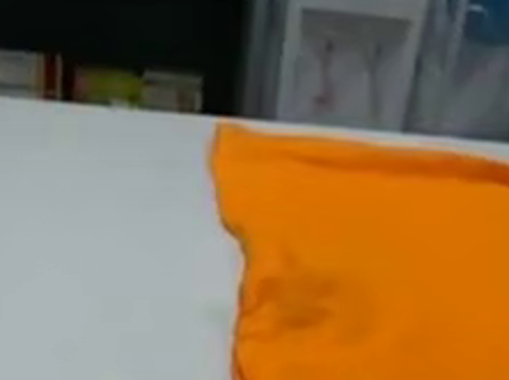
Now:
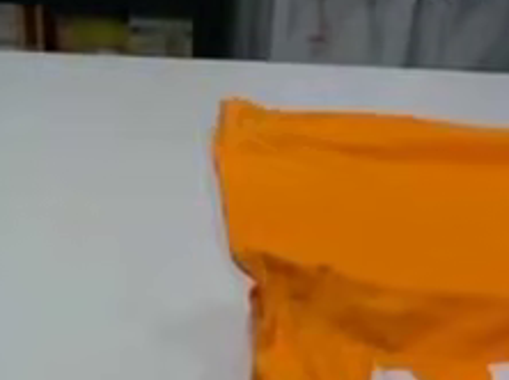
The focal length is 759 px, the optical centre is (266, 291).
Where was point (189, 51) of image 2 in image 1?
[198, 105]
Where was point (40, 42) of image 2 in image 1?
[58, 89]
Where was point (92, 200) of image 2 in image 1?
[118, 230]
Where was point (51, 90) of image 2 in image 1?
[81, 136]
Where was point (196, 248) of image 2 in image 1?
[204, 273]
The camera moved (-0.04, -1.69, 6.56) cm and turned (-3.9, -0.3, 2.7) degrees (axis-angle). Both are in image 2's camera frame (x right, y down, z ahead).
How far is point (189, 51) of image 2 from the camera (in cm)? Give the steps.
In image 1: (198, 105)
Lens distortion: small
Corrected for the turn = (198, 105) rotated by (3.9, 0.3, -2.7) degrees = (191, 53)
Disparity in x = 191 - 189 = 2 px, too small to triangulate
Depth ≈ 173.6 cm
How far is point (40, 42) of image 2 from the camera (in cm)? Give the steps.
In image 1: (58, 89)
Lens distortion: small
Corrected for the turn = (58, 89) rotated by (3.9, 0.3, -2.7) degrees = (47, 43)
Disparity in x = 47 - 40 = 7 px, too small to triangulate
Depth ≈ 171.0 cm
